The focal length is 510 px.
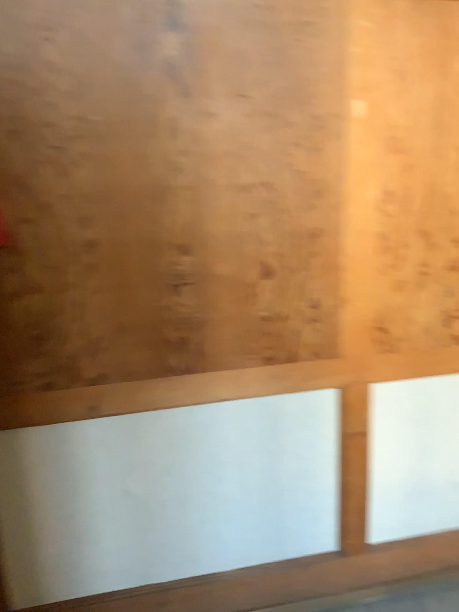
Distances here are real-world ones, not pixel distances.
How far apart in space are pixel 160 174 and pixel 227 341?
557mm

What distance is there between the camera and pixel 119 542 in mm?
1729

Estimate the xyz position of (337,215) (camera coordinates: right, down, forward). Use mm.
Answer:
(345, -267, 1616)

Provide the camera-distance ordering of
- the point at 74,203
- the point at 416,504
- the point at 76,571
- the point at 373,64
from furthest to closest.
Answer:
the point at 416,504 → the point at 76,571 → the point at 373,64 → the point at 74,203

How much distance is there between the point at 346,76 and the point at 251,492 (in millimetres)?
1405

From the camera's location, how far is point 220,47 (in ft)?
4.71

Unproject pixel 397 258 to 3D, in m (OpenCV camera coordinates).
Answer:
(0.56, -0.14, 1.70)

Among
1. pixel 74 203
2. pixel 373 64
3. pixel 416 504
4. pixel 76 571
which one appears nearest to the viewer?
pixel 74 203

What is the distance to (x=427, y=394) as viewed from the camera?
187 cm

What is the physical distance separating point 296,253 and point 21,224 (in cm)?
82

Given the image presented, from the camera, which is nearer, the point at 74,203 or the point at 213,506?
the point at 74,203

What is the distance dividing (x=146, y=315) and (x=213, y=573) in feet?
3.24

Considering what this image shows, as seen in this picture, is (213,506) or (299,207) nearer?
(299,207)

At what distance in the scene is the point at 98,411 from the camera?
5.21 feet

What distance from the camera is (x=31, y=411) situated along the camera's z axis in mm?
1546

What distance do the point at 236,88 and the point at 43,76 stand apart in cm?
53

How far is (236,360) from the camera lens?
1.65 m

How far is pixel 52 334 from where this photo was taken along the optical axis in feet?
4.94

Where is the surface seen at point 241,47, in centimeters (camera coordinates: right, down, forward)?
(4, -71, 145)

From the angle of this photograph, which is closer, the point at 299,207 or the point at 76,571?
the point at 299,207

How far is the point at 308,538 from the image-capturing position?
189 centimetres

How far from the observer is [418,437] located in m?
1.90

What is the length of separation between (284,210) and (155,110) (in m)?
0.48
